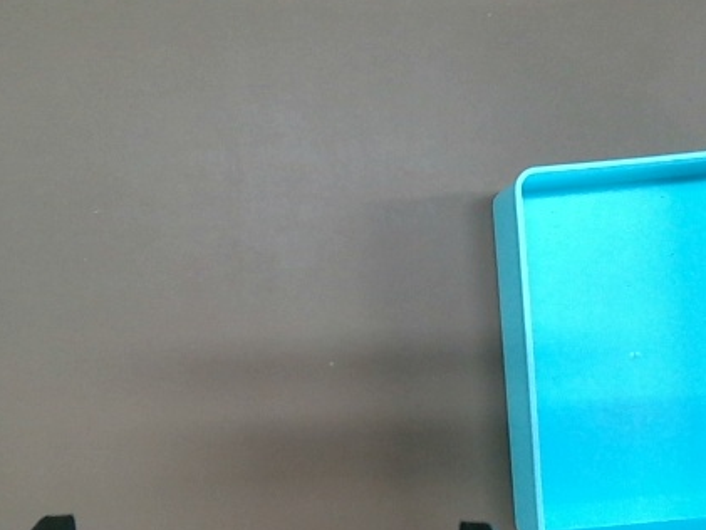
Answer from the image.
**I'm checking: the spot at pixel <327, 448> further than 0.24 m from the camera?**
yes

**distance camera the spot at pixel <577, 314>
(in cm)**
around 56.4 cm

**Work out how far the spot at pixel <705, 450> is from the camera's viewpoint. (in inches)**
around 22.6 in

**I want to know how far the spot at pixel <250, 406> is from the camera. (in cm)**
around 55.5 cm

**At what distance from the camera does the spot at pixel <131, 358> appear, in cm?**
around 54.9 cm

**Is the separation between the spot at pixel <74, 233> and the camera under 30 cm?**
no

